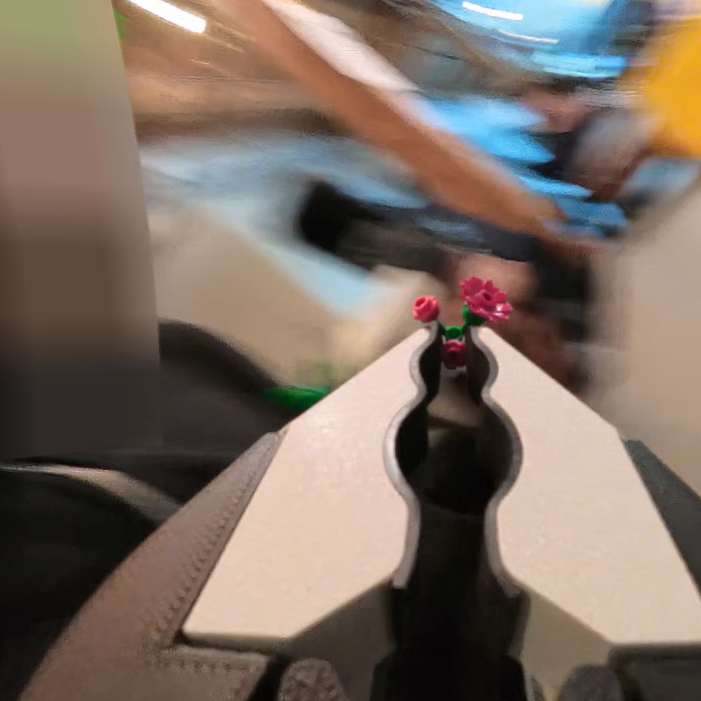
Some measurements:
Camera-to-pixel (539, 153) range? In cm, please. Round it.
244

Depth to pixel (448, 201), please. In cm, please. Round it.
207

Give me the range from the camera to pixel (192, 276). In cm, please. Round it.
478

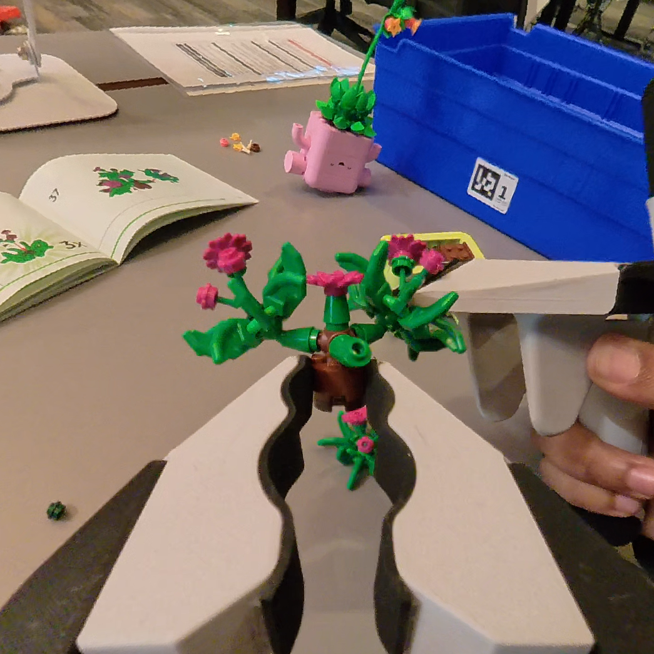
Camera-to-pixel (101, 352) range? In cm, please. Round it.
28

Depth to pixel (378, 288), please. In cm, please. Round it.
14

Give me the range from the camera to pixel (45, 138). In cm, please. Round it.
46

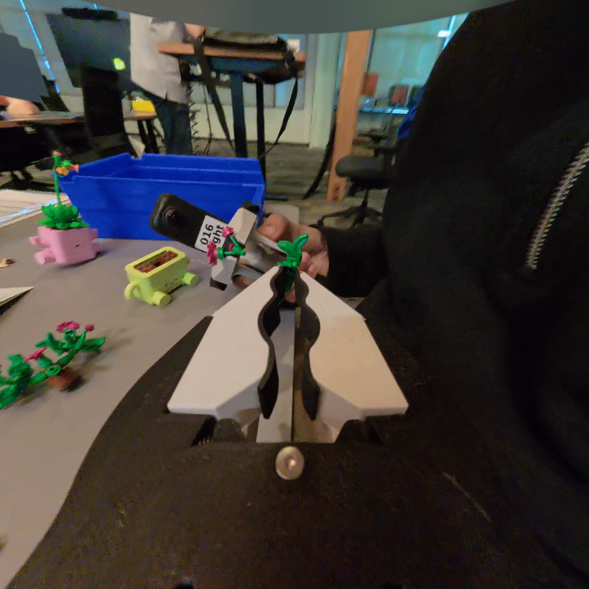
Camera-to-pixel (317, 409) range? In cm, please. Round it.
7

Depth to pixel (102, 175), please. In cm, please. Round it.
45

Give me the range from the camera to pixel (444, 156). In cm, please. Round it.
19

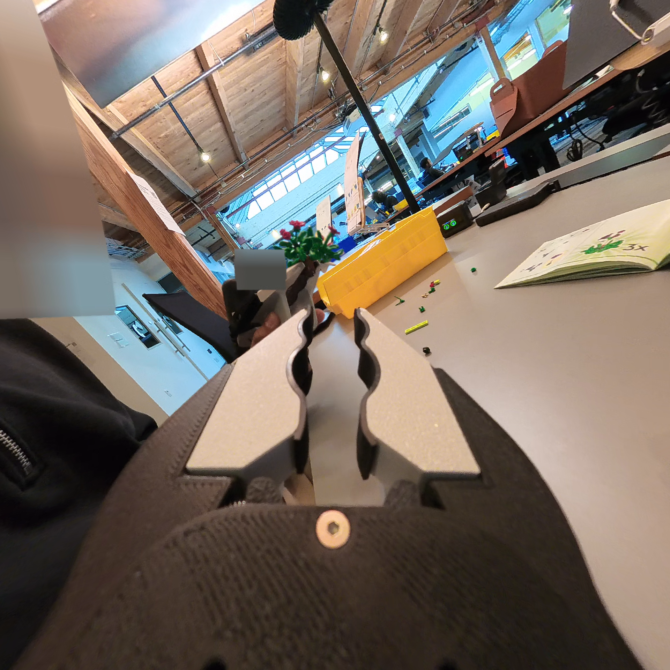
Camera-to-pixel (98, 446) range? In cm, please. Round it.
23

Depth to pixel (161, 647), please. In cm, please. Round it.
4

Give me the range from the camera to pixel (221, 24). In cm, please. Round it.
197

